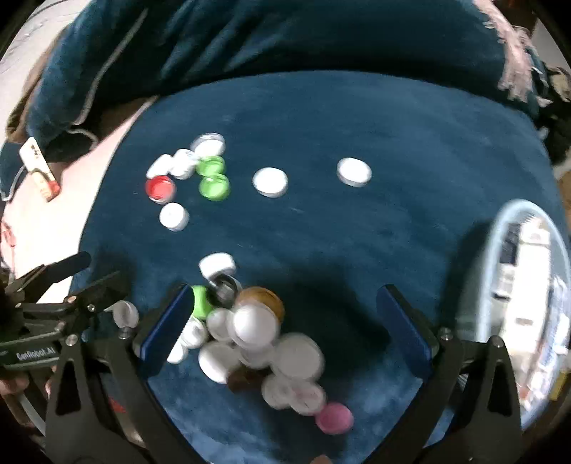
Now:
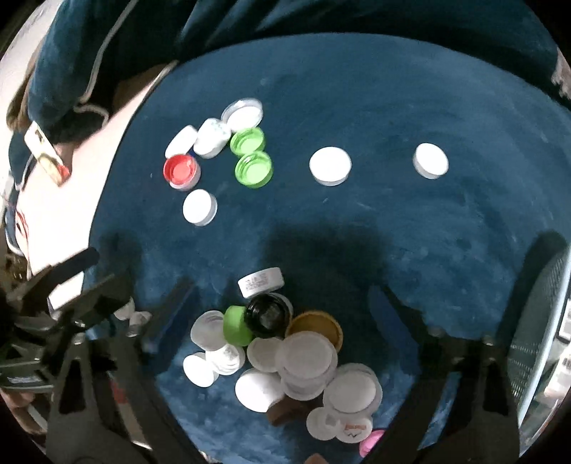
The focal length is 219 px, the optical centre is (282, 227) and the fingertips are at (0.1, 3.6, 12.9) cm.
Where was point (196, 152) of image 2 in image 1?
[172, 174]
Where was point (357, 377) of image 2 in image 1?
[301, 345]
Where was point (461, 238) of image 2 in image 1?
[384, 230]
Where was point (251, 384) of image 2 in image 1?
[212, 356]
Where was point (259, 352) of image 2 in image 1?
[218, 325]
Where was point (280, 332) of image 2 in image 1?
[233, 307]
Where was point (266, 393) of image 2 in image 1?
[225, 363]
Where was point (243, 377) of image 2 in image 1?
[205, 349]
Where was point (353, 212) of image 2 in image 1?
[289, 215]
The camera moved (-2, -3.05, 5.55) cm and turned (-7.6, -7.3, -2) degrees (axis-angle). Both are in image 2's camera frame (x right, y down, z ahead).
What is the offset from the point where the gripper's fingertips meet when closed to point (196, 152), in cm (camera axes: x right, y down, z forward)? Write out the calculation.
In image 1: (172, 174)
Lens distortion: noticeable, but triangulation still works here
Corrected for the turn = (172, 174) rotated by (7.6, 7.3, 2) degrees = (204, 142)
Parallax in y = 142 − 152 = -10 px
Pixels from centre = 142 − 227 = -85 px
Depth = (focal length × move down − pixels from centre × move ahead) ÷ parallax = (219 × (-3.05) − (-85) × 5.55) ÷ (-10) = (-667.95 − (-471.75)) ÷ (-10) = -196.2 ÷ (-10) = 19.6 cm
Right of the camera ≈ -8.6 cm
Down from the camera ≈ -7.5 cm
From the fingertips = (right, down, depth) − fingertips = (-8.6, -7.5, 19.6) − (0.1, 3.6, 12.9) = (-8.7, -11.1, 6.7) cm
Between the fingers? no
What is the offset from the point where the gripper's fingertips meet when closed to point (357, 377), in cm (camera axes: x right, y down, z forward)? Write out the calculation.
In image 1: (301, 345)
Lens distortion: too large to triangulate
Depth ≈ 11.7 cm
Right of the camera ≈ 5.1 cm
Down from the camera ≈ 10.2 cm
From the fingertips = (right, down, depth) − fingertips = (5.1, 10.2, 11.7) − (0.1, 3.6, 12.9) = (5.0, 6.6, -1.2) cm
Between the fingers? no
